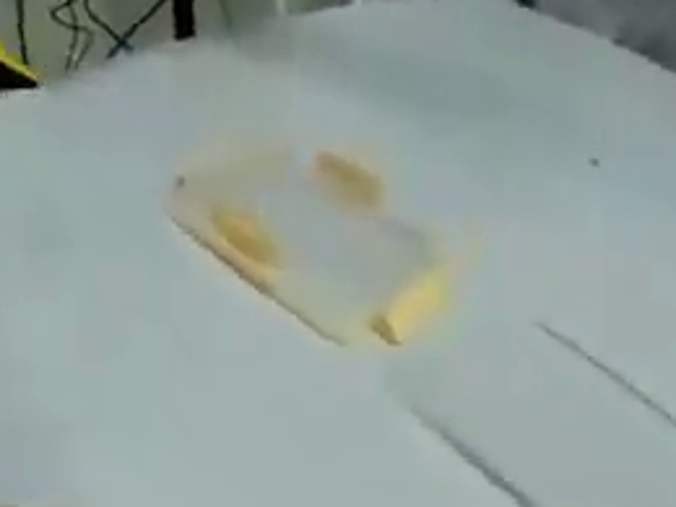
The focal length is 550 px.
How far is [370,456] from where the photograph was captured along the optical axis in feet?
0.802

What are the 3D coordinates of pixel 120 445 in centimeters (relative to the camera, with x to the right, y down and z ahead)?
(-10.0, 9.0, 23.1)

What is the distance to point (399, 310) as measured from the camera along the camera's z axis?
0.993 ft

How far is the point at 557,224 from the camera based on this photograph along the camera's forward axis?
412 mm

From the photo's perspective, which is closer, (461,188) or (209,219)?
(209,219)

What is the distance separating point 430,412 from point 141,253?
0.201 m

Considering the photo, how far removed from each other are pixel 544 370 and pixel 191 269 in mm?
219

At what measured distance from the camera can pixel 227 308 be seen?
0.308 metres

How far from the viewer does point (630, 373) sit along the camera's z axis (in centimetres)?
30.0

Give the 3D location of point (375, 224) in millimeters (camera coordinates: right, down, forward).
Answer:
(25, -19, 364)

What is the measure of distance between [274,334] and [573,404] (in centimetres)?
17.2

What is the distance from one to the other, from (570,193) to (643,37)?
1.023 meters

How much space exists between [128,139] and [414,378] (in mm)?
324

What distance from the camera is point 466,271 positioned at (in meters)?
0.354

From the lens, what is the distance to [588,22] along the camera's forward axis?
1.205 m

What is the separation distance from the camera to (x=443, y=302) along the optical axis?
1.079ft

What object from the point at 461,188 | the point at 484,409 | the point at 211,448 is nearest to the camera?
the point at 211,448

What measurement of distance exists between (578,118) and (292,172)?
38.0 centimetres

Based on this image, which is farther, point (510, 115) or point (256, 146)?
point (510, 115)

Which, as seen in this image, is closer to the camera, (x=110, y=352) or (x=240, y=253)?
(x=110, y=352)

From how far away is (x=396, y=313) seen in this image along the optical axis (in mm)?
300

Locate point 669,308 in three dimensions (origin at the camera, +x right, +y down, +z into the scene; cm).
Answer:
(24.5, 3.6, 35.1)

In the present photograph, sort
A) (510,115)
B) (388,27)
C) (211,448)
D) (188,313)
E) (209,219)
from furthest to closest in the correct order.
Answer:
(388,27)
(510,115)
(209,219)
(188,313)
(211,448)
